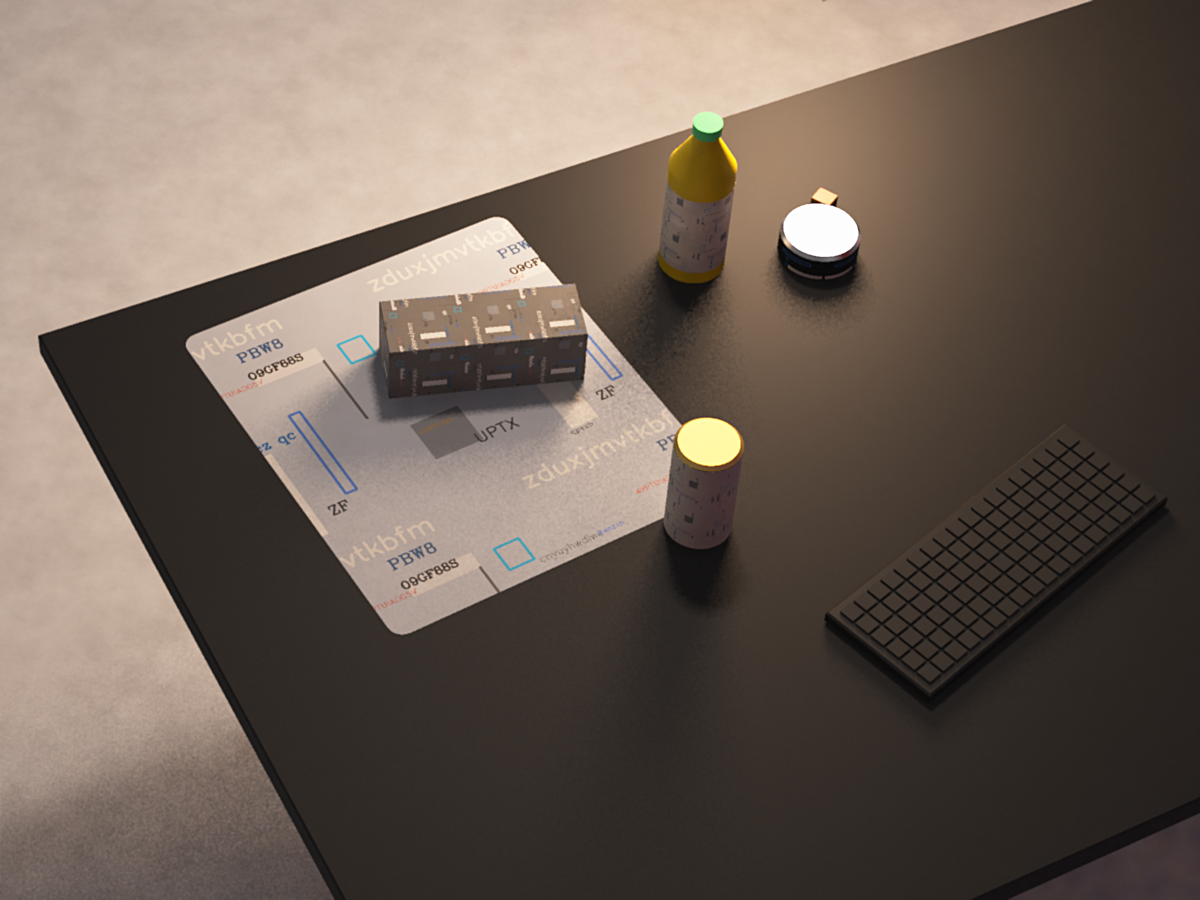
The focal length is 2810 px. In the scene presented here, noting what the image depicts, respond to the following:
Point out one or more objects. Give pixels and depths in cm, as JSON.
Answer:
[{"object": "can", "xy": [818, 242], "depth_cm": 292.5}, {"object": "bottle", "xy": [698, 204], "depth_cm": 283.8}]

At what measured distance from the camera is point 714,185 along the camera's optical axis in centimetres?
282.3

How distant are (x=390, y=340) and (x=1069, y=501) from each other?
0.680 meters

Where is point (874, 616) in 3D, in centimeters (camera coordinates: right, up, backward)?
(25.6, -15.5, -262.6)

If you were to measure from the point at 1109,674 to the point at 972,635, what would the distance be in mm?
133

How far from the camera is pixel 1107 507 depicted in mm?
2733

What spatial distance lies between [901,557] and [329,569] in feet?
1.779

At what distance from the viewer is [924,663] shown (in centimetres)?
259.7

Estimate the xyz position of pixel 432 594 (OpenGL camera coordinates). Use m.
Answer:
(-0.157, -0.135, -2.631)

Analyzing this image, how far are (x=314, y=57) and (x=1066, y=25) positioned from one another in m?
1.231

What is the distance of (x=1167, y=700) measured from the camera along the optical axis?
2604 mm

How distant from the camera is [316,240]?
3.779 meters

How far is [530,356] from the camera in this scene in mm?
2781

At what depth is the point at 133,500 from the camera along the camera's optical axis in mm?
2683

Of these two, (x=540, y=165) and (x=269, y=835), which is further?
(x=540, y=165)

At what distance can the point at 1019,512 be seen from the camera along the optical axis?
8.940ft

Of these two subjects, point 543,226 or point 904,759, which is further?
point 543,226

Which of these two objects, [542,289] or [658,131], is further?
[658,131]
